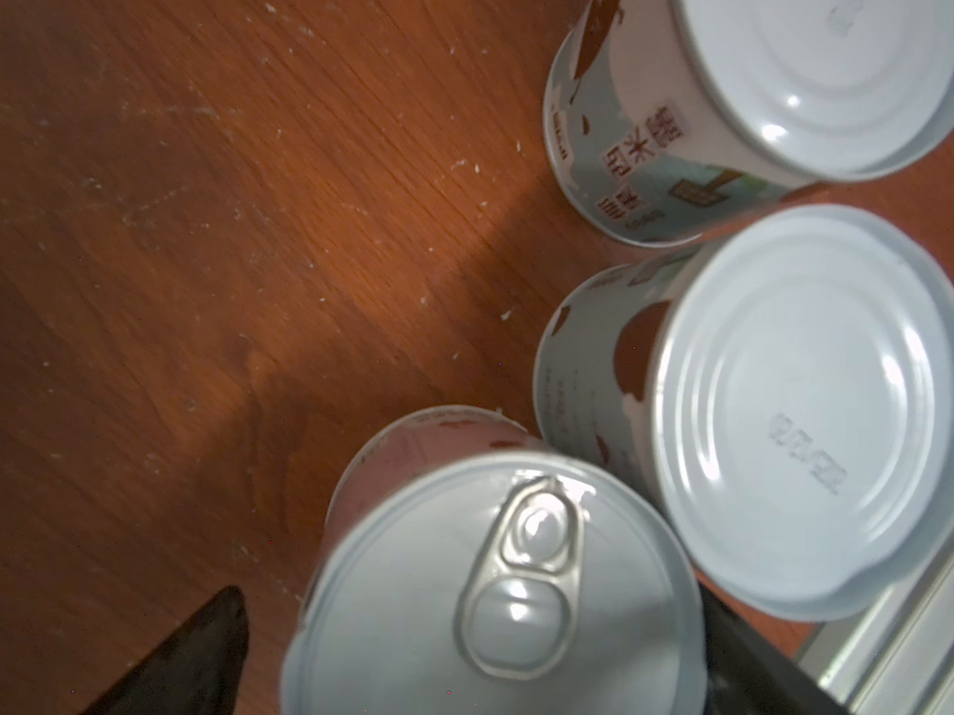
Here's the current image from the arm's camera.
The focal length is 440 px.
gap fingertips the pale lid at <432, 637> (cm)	2.4
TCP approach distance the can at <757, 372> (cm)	0.9
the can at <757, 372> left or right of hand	right
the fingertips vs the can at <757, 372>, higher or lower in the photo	lower
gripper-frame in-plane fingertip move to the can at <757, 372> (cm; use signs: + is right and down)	(5.5, -4.9)
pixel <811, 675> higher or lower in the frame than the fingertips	lower
